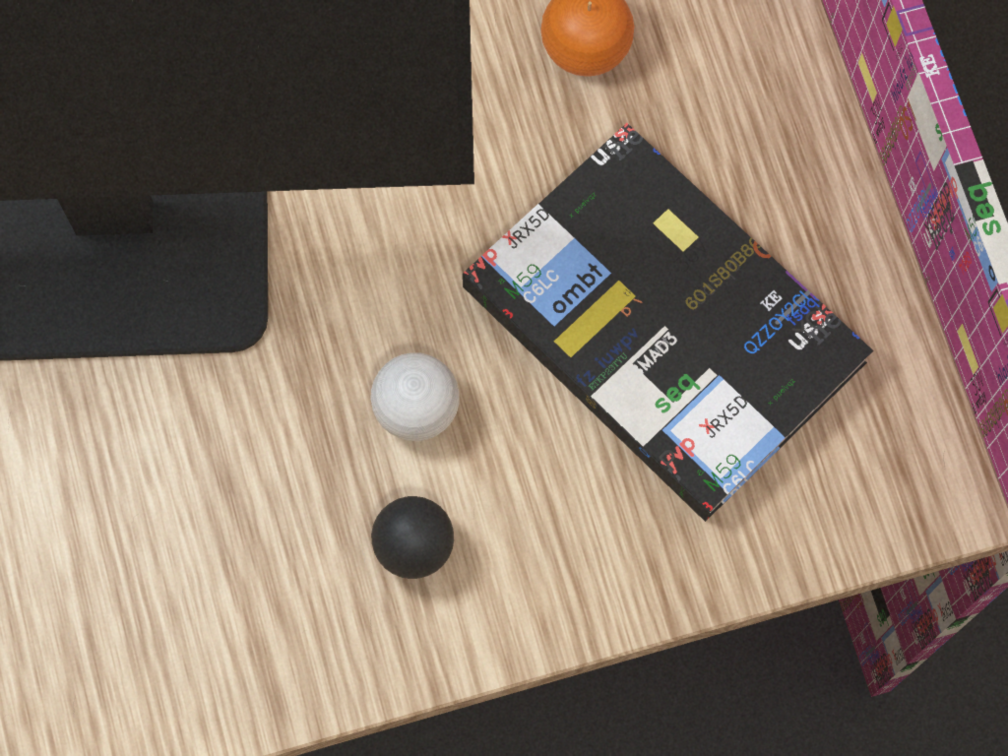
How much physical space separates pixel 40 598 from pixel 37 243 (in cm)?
25.9

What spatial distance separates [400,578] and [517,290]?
0.219 meters

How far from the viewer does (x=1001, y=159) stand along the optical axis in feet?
7.490

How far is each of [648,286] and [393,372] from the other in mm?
195

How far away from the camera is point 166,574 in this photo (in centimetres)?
148.6

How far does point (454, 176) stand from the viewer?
1.444 metres

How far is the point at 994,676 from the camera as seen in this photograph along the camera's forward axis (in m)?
2.119

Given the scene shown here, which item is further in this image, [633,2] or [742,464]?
[633,2]

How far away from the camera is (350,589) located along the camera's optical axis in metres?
1.483

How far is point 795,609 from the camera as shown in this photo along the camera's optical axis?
1.499 metres

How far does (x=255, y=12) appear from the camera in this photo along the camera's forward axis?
120.4 centimetres

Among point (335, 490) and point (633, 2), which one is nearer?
point (335, 490)

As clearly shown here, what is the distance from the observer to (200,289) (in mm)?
1537

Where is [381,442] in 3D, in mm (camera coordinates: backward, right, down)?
(-1514, -87, 46)

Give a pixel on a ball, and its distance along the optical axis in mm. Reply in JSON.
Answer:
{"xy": [414, 397], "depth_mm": 1461}

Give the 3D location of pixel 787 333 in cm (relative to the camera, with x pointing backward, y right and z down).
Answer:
(-150.9, 20.0, -3.2)

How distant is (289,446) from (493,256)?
19.8cm
